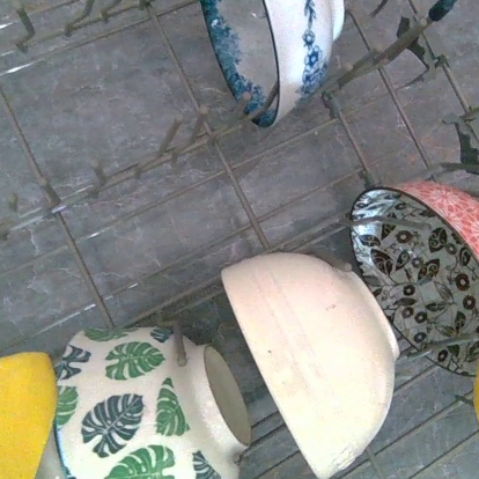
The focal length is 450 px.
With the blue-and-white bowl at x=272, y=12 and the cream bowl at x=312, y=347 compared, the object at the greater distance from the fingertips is the blue-and-white bowl.
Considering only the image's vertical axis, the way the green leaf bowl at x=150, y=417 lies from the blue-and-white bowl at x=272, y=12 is down.
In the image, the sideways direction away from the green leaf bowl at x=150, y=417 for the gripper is right.
